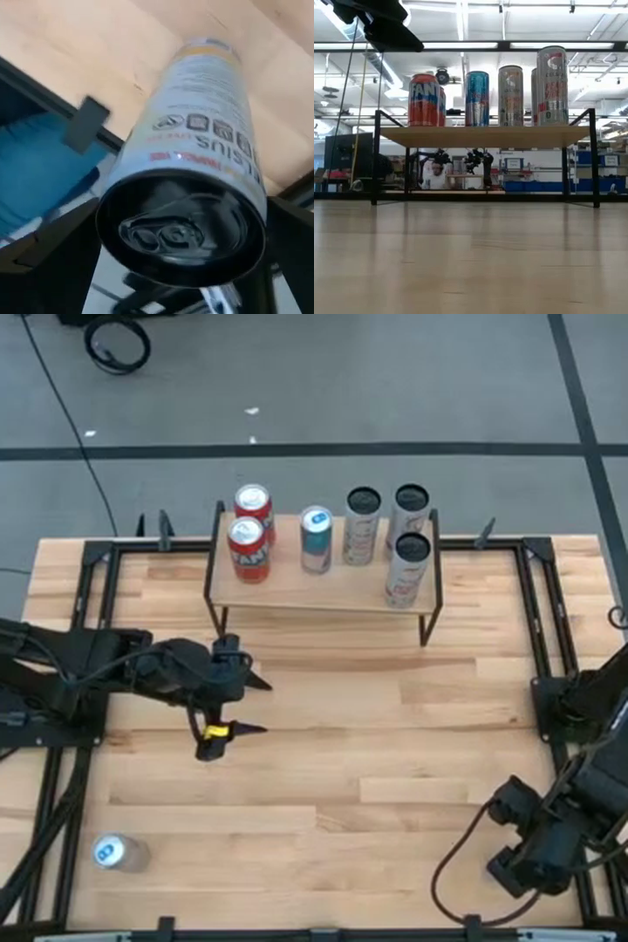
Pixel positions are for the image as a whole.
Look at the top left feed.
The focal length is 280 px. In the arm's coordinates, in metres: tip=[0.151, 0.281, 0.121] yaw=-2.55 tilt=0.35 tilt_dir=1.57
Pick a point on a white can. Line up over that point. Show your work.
White can: pixel (188, 166)
Going straight down, the gripper lands at: (187, 206)
Error right in the picture ~ 0.001 m
Error up in the picture ~ 0.030 m
Picture right, in the arm's axes = (cos(yaw), sin(yaw)) = (cos(-2.55), sin(-2.55)) = (-0.830, -0.558)
Picture up, in the arm's axes = (-sin(yaw), cos(yaw)) = (0.558, -0.830)
Move = error right * picture right + error up * picture up = 0.001 * (-0.830, -0.558) + 0.030 * (0.558, -0.830) = (0.016, -0.025) m
New position = tip + move = (0.151, 0.281) + (0.016, -0.025) = (0.167, 0.256) m
Distance to move = sqrt(0.016**2 + (-0.025)**2) = 0.030 m
Lined up before moving (within 0.02 m)? 0.030 >= 0.02, so no
